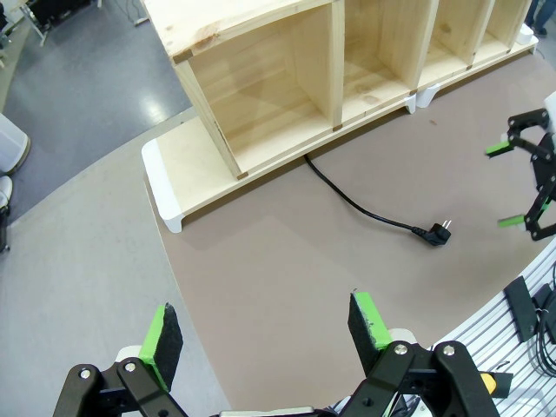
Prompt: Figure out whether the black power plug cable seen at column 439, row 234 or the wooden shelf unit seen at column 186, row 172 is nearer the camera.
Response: black power plug cable

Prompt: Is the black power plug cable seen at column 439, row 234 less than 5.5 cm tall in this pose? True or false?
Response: True.

